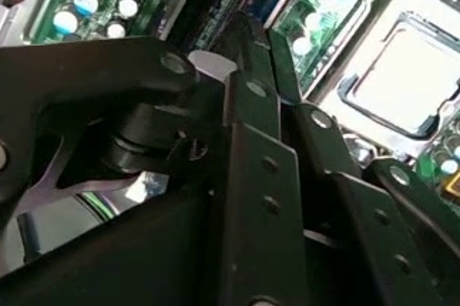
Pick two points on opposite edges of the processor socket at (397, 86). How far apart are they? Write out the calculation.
Actual size ~ 5.4 cm
Edges: (362, 135), (456, 5)
Size in the image = sqrt((456 - 362)**2 + (135 - 5)**2) = 160 px
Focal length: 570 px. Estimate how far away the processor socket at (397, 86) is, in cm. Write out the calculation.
Depth = focal length * actual size / size in the image = 570 * 5.4 / 160 = 19.2 cm
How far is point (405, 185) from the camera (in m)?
0.120
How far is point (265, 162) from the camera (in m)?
0.096
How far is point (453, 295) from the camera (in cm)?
10.2
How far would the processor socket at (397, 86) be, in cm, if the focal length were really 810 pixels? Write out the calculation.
Depth = focal length * actual size / size in the image = 810 * 5.4 / 160 = 27.3 cm
